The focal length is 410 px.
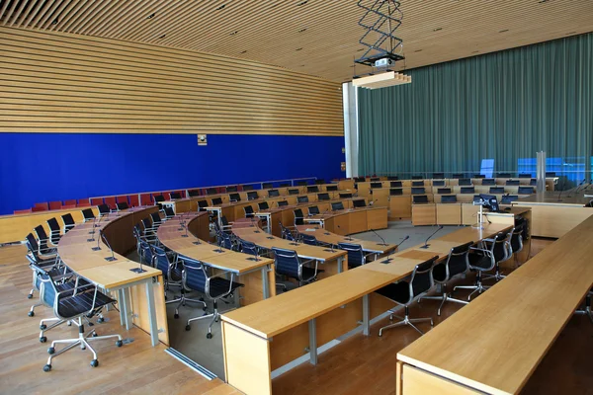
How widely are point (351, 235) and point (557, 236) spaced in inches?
173

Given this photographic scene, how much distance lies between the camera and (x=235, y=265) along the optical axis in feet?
15.6

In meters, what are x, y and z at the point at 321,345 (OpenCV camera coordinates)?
(0.24, 1.41, 3.91)

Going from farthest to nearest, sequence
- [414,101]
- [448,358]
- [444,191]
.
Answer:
[414,101] > [444,191] > [448,358]

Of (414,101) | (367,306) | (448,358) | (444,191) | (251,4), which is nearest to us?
(448,358)

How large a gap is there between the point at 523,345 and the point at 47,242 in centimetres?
795

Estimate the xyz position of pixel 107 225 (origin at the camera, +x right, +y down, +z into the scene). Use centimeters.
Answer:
(-344, 51, 742)

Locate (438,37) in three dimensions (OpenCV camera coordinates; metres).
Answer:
(4.39, -4.97, 12.65)

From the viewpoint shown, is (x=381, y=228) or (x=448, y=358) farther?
(x=381, y=228)

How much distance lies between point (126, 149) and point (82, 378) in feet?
32.3

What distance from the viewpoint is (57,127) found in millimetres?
11133

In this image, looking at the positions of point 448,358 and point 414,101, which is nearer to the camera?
point 448,358

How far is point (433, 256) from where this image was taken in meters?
4.83

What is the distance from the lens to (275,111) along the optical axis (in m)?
16.3

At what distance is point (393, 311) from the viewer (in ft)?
16.4

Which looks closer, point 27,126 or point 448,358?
point 448,358

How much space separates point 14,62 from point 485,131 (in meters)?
15.9

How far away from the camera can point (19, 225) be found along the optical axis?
9.15 m

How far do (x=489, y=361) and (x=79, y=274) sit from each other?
3.97 meters

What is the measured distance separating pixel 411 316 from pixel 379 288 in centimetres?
103

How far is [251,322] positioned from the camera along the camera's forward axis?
10.0 feet

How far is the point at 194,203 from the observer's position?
11.2 metres

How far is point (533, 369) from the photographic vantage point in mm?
2129
